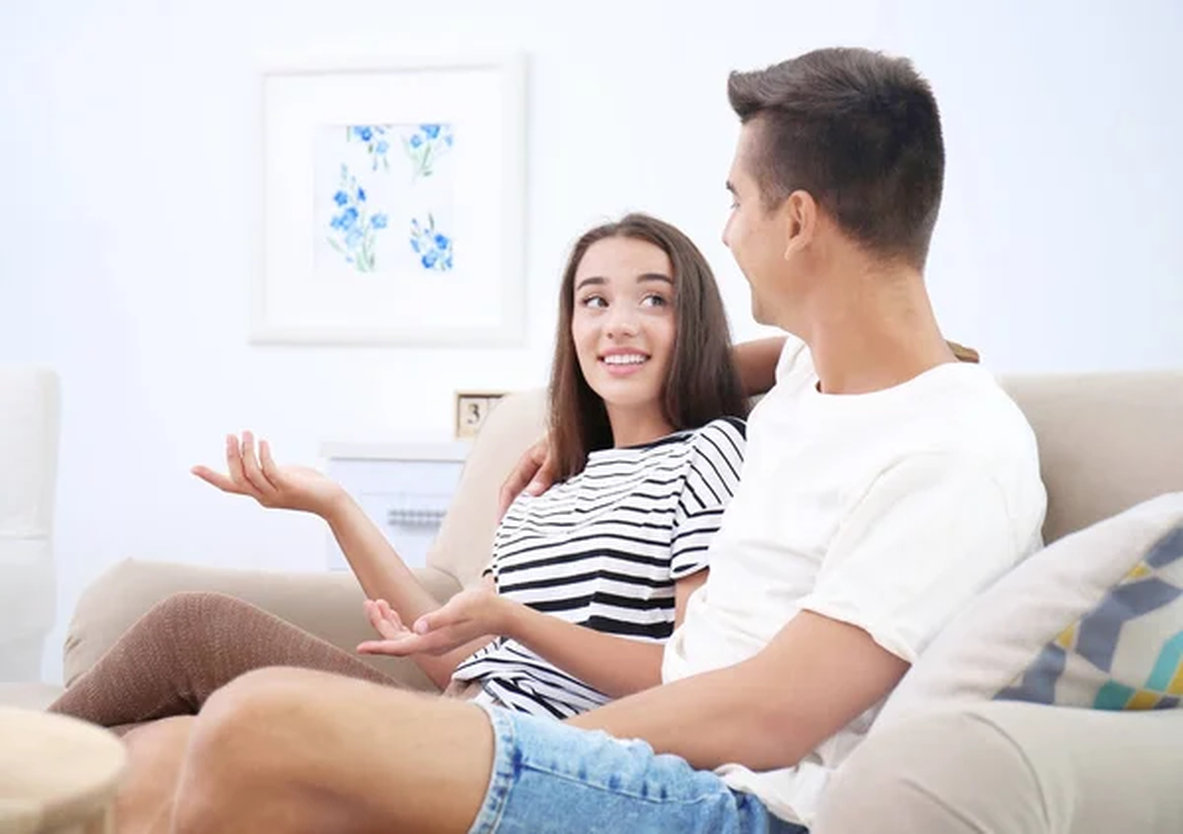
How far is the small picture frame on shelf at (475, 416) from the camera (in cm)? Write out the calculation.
Endpoints: (455, 395), (505, 395)
Actual span ~ 11.5 cm
Span in pixels = 505 - 455 = 50 px
Focal length ~ 1510 px
Distance = focal length * actual span / span in pixels = 1510 * 11.5 / 50 = 347.3 cm
